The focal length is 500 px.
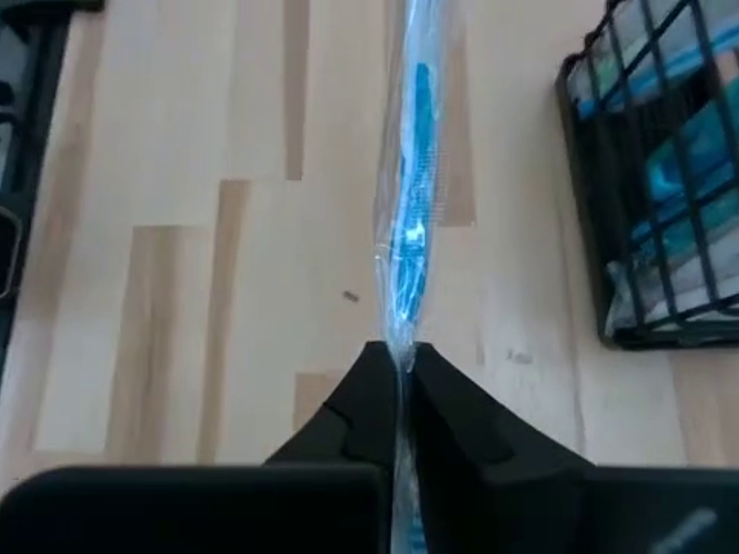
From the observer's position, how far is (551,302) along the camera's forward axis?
0.246 meters

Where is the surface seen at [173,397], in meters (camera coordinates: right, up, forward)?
(-0.093, -0.057, 0.231)

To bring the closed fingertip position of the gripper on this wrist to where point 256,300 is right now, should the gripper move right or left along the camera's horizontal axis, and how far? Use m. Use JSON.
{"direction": "left", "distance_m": 0.062}

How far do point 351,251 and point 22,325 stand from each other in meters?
0.167

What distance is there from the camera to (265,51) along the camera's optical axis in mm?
282

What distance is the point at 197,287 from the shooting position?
245mm

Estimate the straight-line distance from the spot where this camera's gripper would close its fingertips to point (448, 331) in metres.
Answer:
0.136

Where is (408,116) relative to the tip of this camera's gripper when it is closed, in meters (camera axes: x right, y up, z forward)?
(0.003, 0.058, 0.012)

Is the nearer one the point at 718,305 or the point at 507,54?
the point at 718,305

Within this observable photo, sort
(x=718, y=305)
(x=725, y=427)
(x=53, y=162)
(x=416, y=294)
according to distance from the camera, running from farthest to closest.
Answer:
1. (x=53, y=162)
2. (x=725, y=427)
3. (x=718, y=305)
4. (x=416, y=294)

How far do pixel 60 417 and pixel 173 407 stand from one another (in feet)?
0.175

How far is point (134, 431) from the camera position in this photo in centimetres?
22.6

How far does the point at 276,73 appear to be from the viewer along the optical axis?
278mm

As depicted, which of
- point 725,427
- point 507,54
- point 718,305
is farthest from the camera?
point 507,54

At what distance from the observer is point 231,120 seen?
270 mm

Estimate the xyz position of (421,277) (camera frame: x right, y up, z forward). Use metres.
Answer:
(0.011, 0.000, 0.111)

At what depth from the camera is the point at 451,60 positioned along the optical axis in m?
0.282

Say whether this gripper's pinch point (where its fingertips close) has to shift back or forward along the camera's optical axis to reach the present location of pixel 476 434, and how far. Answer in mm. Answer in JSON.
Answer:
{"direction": "back", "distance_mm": 44}

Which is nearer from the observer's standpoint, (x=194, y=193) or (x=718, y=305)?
(x=718, y=305)

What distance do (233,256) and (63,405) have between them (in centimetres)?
10.6

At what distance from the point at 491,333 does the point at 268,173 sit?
0.460 ft

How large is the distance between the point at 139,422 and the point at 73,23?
0.235m

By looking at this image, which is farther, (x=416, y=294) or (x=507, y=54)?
(x=507, y=54)

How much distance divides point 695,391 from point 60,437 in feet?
0.970

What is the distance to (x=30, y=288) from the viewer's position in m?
0.243

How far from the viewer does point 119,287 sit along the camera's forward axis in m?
0.244

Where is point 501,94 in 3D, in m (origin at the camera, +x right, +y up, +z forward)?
(0.072, 0.100, 0.276)
